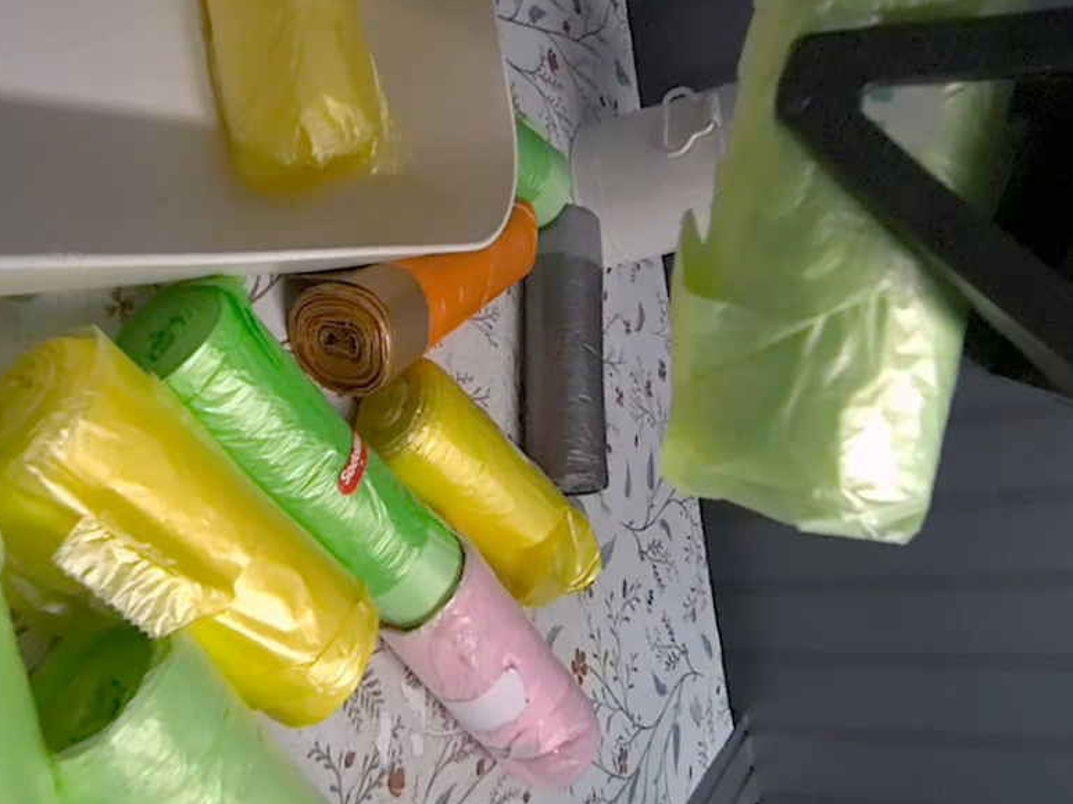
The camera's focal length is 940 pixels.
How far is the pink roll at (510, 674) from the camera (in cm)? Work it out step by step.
Physical size ≈ 4.5 cm
Endpoints: (460, 722), (544, 643)
Size in pixels = √((544 - 460)² + (722 - 643)²) = 115 px
Depth = focal length · physical size / size in pixels = 940 · 4.5 / 115 = 36.8 cm
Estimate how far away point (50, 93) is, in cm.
27.0
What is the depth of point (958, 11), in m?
0.165
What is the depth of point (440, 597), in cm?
34.8
